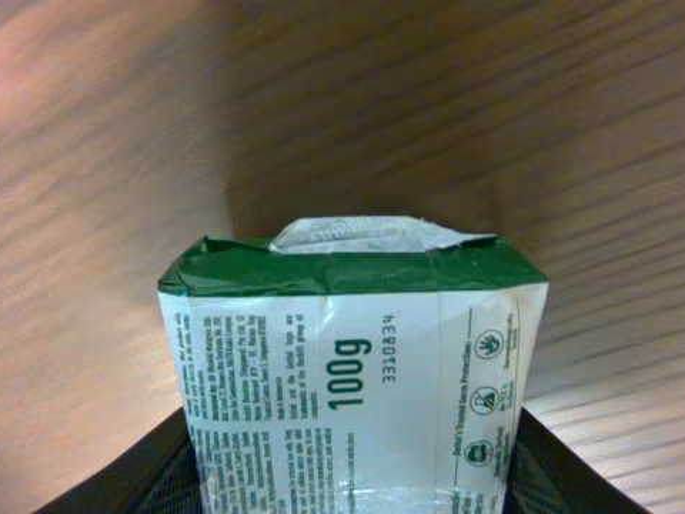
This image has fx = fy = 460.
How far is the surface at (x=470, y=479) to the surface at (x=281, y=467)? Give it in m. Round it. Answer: Estimated: 0.03 m.
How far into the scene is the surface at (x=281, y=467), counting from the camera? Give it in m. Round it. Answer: 0.07 m.
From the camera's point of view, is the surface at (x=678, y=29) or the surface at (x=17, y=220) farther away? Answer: The surface at (x=17, y=220) is further.
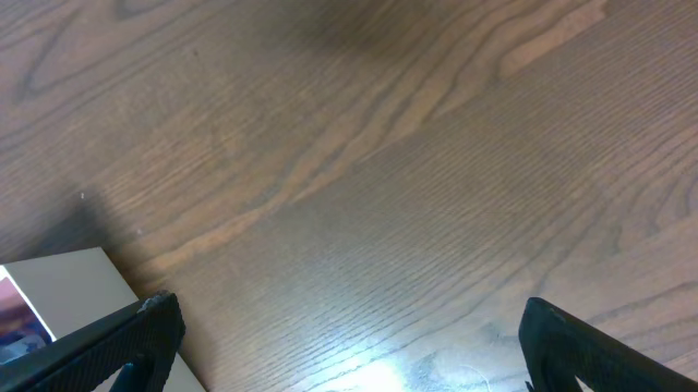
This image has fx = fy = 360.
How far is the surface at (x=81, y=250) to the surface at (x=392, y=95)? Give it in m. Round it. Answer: Estimated: 0.33 m.
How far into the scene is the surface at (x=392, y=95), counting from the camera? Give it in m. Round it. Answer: 0.32 m.
